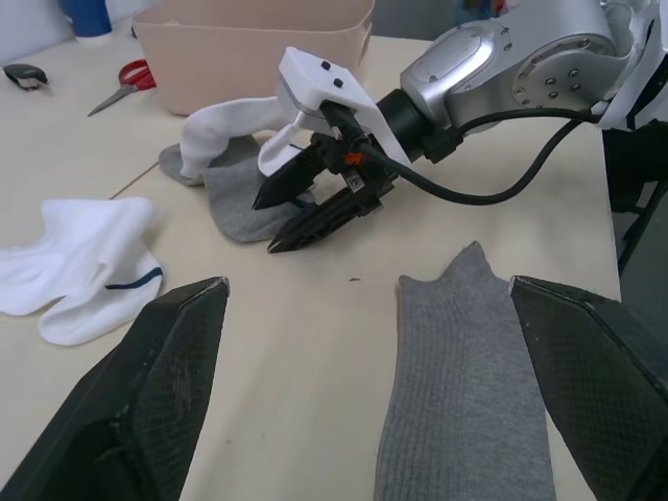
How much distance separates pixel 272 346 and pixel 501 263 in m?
0.160

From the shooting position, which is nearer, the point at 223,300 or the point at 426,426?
the point at 223,300

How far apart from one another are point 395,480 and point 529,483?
58 mm

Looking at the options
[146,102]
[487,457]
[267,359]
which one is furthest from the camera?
[146,102]

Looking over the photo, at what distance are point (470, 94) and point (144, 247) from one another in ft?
0.777

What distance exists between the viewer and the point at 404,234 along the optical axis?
0.996 ft

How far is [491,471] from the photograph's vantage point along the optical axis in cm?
18.1

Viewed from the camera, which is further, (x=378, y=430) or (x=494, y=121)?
(x=494, y=121)

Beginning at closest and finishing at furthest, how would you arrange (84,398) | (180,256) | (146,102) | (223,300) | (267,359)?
(84,398) → (223,300) → (267,359) → (180,256) → (146,102)

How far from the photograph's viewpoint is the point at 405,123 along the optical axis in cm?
25.4

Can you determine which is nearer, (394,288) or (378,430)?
(378,430)

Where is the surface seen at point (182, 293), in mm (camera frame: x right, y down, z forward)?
(-30, 9, 81)

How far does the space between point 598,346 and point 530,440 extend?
150 mm

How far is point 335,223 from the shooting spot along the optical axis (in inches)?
11.04

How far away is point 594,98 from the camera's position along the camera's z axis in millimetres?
237

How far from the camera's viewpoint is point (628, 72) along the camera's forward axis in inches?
8.87

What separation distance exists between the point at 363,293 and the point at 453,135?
114mm

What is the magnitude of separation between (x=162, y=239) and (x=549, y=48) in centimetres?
28.0

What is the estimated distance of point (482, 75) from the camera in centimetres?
23.5

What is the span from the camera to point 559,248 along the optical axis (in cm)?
28.6

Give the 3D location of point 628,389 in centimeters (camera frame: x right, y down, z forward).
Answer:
(4.4, 2.1, 6.1)

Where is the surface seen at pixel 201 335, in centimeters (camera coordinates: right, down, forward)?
(-2.5, 1.7, 8.0)

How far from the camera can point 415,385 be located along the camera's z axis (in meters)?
0.213
